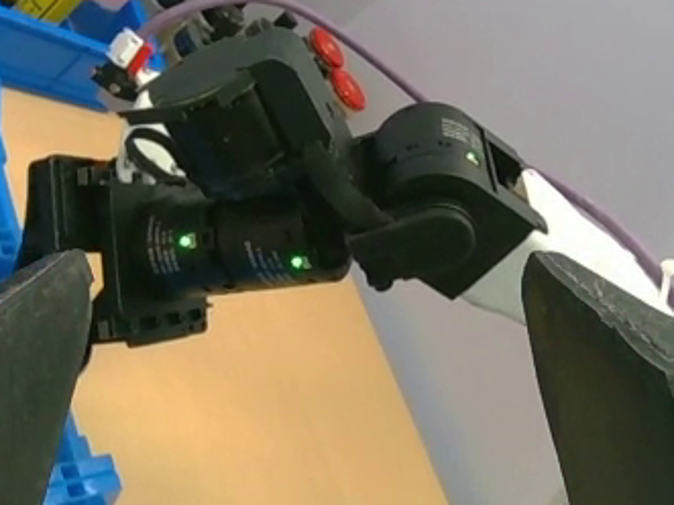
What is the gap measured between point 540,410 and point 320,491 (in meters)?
0.288

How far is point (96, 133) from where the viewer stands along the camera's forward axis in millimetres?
802

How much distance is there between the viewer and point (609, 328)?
109 mm

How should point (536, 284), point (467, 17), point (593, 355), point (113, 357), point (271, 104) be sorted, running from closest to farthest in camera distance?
point (593, 355) < point (536, 284) < point (271, 104) < point (113, 357) < point (467, 17)

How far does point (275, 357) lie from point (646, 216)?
43.8 centimetres

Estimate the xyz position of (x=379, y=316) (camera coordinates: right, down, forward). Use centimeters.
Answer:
(5.5, 8.2, 105.1)

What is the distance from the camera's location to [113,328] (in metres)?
0.401

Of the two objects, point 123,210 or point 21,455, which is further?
point 123,210

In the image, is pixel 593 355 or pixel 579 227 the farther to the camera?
pixel 579 227

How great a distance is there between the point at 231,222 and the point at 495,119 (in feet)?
2.266

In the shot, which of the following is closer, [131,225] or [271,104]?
[271,104]

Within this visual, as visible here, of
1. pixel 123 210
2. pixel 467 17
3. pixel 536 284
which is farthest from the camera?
pixel 467 17

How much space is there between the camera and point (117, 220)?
1.302 ft

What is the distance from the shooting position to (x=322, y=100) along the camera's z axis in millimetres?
348

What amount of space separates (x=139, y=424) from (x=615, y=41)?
68.3 centimetres

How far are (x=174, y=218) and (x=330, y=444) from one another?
0.505 meters

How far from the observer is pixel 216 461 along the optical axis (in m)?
0.704

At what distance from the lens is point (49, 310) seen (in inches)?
5.16

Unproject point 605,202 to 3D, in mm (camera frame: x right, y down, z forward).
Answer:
(309, -58, 914)

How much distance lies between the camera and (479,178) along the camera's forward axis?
349mm

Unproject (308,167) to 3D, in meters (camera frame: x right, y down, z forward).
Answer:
(-0.012, -0.037, 0.345)

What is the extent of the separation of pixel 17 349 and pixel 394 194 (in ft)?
0.800

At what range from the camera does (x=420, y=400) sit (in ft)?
3.308
